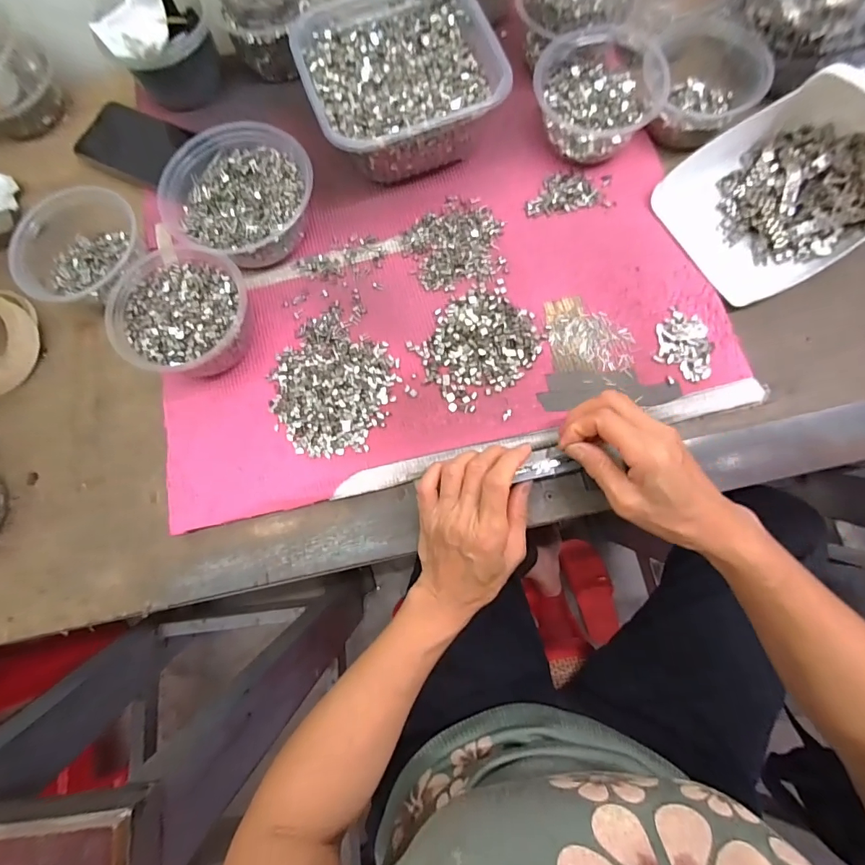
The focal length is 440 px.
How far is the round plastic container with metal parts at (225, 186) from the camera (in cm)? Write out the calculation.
Endpoints: (156, 192), (312, 192)
True size ≈ 14.9 cm
Apparent size = 312 − 156 = 156 px
Distance = focal length × true size ÷ apparent size = 440 × 14.9 ÷ 156 = 42.0 cm
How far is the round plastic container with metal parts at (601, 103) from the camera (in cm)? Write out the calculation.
Endpoints: (598, 25), (598, 163)
True size ≈ 13.5 cm
Apparent size = 163 − 25 = 138 px
Distance = focal length × true size ÷ apparent size = 440 × 13.5 ÷ 138 = 43.0 cm
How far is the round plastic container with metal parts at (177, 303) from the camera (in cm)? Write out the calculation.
Endpoints: (105, 311), (250, 311)
True size ≈ 13.0 cm
Apparent size = 250 − 105 = 145 px
Distance = focal length × true size ÷ apparent size = 440 × 13.0 ÷ 145 = 39.4 cm
